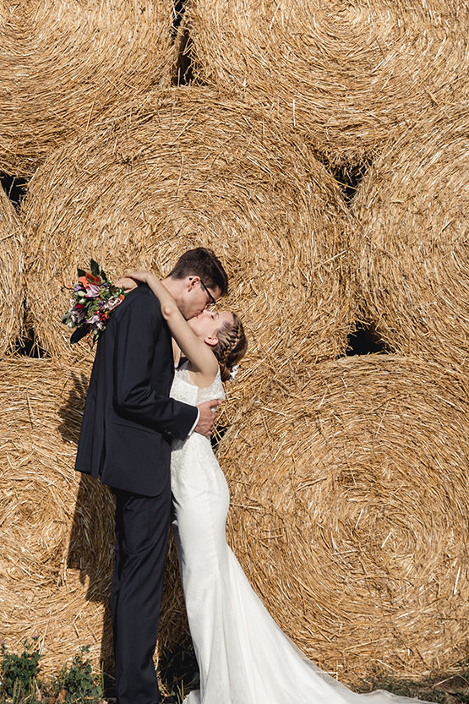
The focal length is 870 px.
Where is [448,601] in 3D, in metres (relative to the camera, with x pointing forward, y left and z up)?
(4.50, -1.04, -1.19)

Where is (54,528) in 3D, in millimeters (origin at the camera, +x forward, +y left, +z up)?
(4447, 902, -868)

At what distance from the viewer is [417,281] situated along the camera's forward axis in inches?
175

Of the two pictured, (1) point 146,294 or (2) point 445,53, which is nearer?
(1) point 146,294

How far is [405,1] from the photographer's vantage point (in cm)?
453

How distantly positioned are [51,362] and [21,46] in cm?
168

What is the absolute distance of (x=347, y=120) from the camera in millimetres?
4542

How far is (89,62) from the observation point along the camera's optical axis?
442cm

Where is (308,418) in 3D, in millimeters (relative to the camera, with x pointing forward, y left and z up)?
(4477, -367, -324)

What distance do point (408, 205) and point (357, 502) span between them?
4.96ft

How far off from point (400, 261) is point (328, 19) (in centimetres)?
137

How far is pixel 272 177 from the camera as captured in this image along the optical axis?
4380mm

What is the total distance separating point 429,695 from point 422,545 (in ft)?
2.15

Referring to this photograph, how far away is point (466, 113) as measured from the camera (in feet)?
14.6

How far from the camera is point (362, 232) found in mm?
4472

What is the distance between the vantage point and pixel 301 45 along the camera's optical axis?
14.7 feet

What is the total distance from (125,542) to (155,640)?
20.9 inches

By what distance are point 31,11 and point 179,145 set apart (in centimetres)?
111

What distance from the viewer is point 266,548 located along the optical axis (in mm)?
4477
